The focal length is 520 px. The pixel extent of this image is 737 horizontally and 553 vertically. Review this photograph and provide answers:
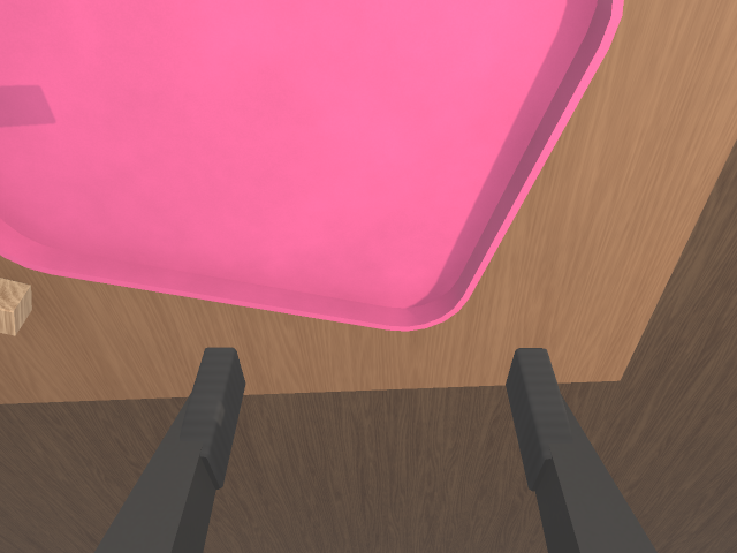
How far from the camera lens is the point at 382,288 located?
343mm

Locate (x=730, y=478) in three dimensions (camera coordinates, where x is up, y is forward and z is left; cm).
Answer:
(-91.0, 233.0, -163.1)

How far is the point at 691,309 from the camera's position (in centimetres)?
156.7

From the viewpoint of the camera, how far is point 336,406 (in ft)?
6.196

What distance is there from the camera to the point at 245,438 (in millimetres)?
2031

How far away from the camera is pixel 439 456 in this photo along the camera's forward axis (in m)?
2.154

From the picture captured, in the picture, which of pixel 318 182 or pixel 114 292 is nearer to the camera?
pixel 318 182

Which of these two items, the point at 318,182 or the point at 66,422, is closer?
the point at 318,182

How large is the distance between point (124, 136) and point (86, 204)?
2.14 inches

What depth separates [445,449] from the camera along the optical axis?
211.6cm

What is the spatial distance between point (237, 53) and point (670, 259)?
0.944 ft

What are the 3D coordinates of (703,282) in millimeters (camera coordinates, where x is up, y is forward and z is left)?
(-18, 1492, -964)

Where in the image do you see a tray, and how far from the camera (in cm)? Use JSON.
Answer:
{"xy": [285, 144], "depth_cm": 27.1}

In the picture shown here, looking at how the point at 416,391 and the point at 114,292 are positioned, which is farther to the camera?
the point at 416,391

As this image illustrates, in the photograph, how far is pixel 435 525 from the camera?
2.634m

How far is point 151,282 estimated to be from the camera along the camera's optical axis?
317 mm

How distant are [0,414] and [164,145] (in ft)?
6.943

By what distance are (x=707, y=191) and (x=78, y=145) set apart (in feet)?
1.144

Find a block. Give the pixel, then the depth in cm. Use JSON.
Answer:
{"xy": [14, 305], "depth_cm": 32.5}
